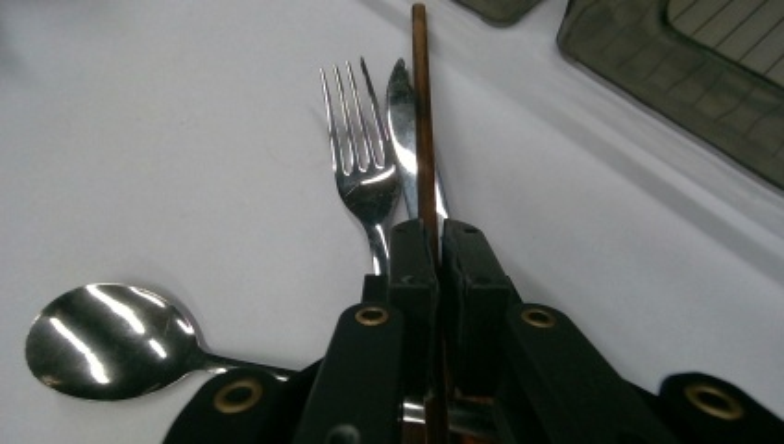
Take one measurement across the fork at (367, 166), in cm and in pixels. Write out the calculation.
Physical span: about 2.3 cm
Edge pixels: (336, 175), (393, 160)
Span in the image = sqrt((393 - 336)^2 + (175 - 160)^2) = 59 px
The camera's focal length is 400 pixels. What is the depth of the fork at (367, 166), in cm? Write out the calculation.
Depth = focal length * physical span / span in the image = 400 * 2.3 / 59 = 15.6 cm
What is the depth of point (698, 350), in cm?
11.8
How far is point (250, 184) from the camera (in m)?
0.16
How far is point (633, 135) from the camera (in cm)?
15.3
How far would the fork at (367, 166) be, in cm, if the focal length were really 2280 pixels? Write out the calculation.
Depth = focal length * physical span / span in the image = 2280 * 2.3 / 59 = 88.9 cm
